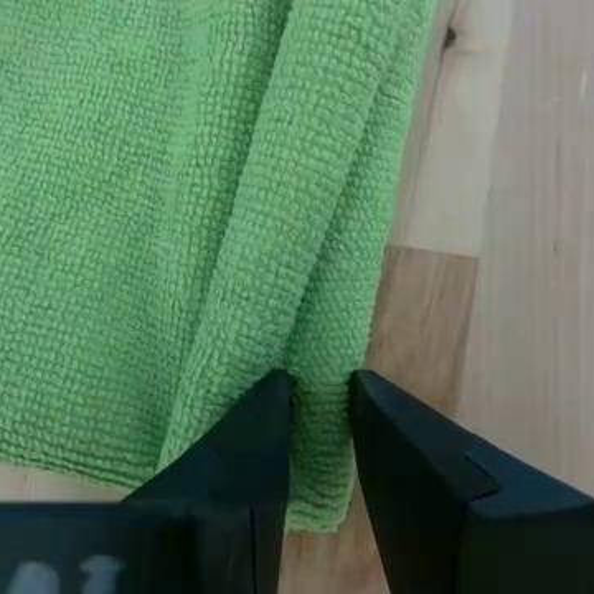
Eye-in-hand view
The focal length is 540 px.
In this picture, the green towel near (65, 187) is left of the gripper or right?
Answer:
Looks like left.
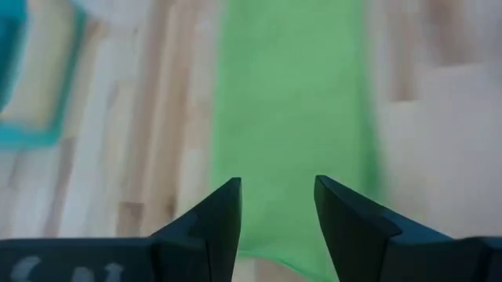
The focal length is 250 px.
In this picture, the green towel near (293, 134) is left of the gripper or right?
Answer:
Looks like right.
